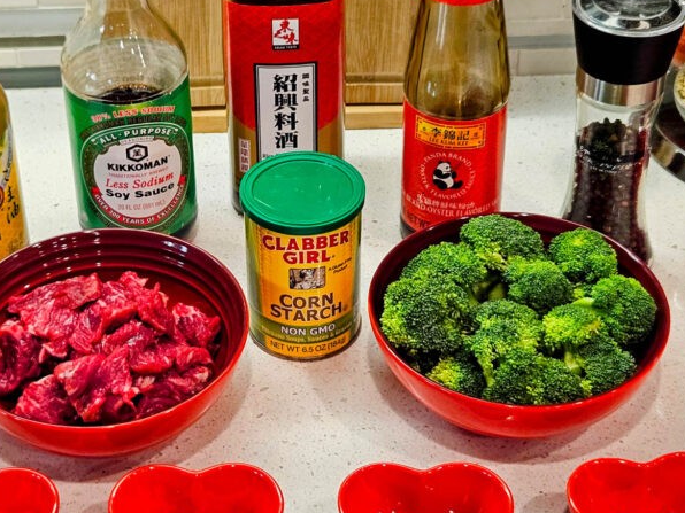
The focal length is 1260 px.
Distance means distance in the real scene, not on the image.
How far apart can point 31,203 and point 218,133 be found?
0.72ft

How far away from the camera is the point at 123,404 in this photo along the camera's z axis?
0.94m

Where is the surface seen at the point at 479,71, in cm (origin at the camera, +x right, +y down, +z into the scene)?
(12, -16, 111)

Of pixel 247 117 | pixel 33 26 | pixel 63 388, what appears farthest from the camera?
pixel 33 26

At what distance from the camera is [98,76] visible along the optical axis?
1.10 meters

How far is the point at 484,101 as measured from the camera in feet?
3.65

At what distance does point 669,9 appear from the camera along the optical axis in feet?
3.39

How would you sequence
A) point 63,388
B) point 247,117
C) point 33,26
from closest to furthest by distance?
point 63,388 → point 247,117 → point 33,26

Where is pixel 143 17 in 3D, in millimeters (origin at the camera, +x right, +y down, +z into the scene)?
(-173, -208, 1079)

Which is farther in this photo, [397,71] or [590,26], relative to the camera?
[397,71]

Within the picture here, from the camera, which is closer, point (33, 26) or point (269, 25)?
point (269, 25)

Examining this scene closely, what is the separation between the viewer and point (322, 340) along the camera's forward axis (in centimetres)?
105

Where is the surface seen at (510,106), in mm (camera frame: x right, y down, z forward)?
(184, -165, 1383)

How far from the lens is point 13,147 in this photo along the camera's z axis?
106cm

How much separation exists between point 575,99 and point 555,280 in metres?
0.44

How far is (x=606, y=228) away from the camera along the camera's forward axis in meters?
1.16

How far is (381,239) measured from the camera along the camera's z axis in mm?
1191

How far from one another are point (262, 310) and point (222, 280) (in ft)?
0.14

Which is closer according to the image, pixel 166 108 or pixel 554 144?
pixel 166 108

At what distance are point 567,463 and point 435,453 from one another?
100mm

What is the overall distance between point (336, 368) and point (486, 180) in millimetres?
215

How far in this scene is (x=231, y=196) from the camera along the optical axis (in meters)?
1.24

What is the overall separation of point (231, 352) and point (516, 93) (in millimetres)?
558
